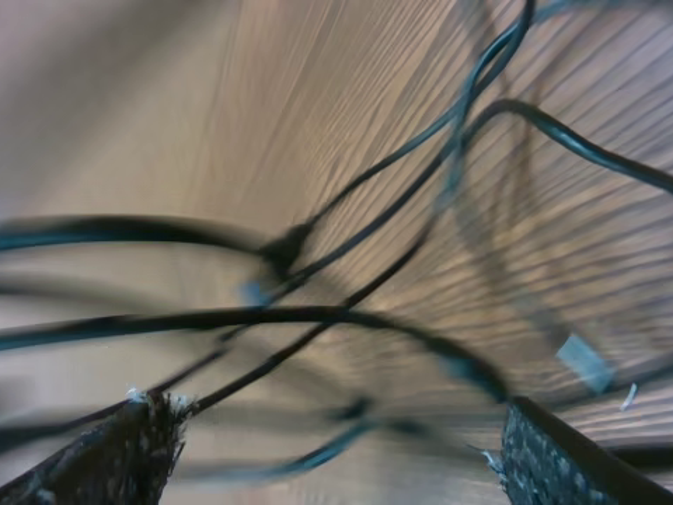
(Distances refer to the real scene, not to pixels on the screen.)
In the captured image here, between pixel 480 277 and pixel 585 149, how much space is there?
0.089 meters

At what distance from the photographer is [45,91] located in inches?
22.15

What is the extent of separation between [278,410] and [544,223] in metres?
0.486

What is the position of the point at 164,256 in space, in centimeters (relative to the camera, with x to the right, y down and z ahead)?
(-41.4, 0.9, 110.8)

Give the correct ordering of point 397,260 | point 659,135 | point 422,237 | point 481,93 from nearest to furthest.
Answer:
point 659,135 → point 481,93 → point 422,237 → point 397,260

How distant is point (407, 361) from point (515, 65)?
206 mm

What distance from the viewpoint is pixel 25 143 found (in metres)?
0.644

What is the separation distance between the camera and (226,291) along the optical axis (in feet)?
2.463

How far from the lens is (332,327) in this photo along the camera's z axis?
42.4cm

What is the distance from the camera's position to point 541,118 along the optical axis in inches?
8.06

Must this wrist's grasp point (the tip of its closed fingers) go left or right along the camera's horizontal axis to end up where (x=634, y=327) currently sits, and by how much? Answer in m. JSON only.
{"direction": "right", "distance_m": 0.120}

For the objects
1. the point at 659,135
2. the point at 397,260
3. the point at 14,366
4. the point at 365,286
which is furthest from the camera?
the point at 14,366

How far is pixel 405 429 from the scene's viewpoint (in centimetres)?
34.3

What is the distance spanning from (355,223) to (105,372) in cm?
85.7

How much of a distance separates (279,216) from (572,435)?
17.42 inches

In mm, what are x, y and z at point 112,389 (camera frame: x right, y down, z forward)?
(-480, 294, 986)

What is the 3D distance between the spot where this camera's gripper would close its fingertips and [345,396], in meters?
0.345

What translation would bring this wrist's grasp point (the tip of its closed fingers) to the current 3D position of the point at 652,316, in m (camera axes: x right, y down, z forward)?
(0.123, -0.009, 0.081)

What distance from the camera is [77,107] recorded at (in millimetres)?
602

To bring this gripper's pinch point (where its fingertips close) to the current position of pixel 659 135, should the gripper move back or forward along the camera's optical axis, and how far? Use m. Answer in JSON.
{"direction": "forward", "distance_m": 0.069}

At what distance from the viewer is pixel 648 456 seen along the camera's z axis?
18.6cm

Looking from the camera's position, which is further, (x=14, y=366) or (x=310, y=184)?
(x=14, y=366)

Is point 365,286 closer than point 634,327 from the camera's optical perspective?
No

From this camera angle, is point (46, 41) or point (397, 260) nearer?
point (397, 260)

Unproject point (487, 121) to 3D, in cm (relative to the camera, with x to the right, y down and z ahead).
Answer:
(7.8, -6.7, 23.2)

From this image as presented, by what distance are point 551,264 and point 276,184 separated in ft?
1.098

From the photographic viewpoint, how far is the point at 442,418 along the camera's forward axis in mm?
303
